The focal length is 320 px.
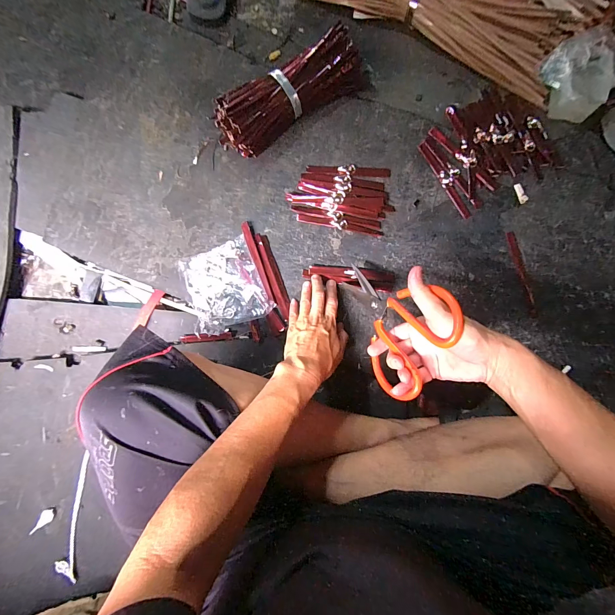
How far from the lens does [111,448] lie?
12.33 inches

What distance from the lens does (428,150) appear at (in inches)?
20.42

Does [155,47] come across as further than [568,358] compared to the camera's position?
Yes

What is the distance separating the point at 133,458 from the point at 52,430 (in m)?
0.30

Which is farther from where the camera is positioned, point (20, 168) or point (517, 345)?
point (20, 168)

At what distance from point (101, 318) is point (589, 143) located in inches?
34.65

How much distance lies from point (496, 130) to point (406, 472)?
0.54 m

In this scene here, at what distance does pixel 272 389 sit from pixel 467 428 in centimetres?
25.2

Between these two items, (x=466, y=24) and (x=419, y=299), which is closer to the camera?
(x=419, y=299)

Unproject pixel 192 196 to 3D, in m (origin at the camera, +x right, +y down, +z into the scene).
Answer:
(-0.197, -0.190, 0.540)

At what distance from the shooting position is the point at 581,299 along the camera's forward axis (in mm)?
495

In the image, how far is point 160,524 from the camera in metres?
0.26

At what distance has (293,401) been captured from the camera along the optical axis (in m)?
0.36

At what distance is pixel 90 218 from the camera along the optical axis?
538 millimetres

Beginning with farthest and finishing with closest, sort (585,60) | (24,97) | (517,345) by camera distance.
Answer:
1. (24,97)
2. (585,60)
3. (517,345)

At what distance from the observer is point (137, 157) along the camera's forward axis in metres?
0.54

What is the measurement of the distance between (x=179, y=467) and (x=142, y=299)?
318 mm

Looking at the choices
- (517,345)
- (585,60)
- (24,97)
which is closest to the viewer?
(517,345)

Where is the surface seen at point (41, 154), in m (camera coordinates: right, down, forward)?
(-0.450, -0.258, 0.534)

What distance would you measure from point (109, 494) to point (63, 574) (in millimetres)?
291

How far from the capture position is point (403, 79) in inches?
22.07

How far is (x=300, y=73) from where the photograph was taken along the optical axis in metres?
0.50

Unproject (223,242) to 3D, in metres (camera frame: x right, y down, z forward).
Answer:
(-0.140, -0.109, 0.529)
